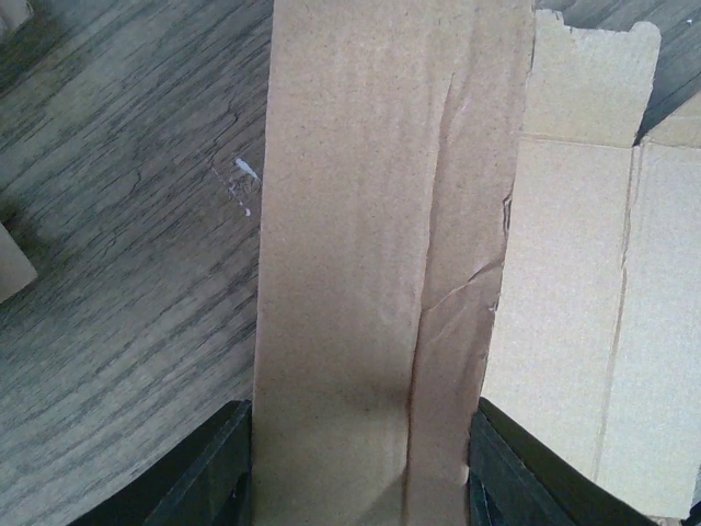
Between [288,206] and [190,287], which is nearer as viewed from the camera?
[288,206]

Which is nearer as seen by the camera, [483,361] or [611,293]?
[483,361]

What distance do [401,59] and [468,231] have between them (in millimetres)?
34

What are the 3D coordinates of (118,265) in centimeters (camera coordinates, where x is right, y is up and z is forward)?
(-9.5, 0.0, 17.2)

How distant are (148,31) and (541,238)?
17.9 cm

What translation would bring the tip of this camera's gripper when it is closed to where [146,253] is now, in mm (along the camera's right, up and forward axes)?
(-85, 40, 78)

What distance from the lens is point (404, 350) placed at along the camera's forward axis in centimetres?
8.5

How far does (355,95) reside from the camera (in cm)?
7.8

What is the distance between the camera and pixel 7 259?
15.3cm

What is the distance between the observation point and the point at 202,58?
0.17 metres

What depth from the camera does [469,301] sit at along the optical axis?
3.27 inches

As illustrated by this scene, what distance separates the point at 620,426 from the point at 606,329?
0.152 ft

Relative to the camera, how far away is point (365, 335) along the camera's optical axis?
0.08 m

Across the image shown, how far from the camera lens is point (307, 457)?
0.09m

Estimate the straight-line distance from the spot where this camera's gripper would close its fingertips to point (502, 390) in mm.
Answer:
116

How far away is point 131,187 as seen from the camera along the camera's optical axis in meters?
0.17

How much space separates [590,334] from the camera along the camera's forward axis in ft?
0.61

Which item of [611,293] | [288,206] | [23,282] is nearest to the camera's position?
[288,206]

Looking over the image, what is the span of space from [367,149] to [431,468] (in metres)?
0.06

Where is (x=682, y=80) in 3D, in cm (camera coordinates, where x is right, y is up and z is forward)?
(14.7, 8.3, 19.0)

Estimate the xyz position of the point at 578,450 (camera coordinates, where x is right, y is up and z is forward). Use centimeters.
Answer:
(10.1, -8.3, 19.2)

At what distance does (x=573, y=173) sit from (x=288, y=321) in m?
0.15

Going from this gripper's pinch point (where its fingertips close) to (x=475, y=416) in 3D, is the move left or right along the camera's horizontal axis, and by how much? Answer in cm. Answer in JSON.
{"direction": "right", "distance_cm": 2.2}

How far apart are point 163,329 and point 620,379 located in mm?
199

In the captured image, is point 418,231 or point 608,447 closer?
point 418,231

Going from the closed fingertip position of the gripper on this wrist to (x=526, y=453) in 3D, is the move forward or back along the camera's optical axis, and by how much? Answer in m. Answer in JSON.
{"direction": "back", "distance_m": 0.029}

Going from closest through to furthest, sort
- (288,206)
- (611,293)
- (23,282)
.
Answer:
1. (288,206)
2. (23,282)
3. (611,293)
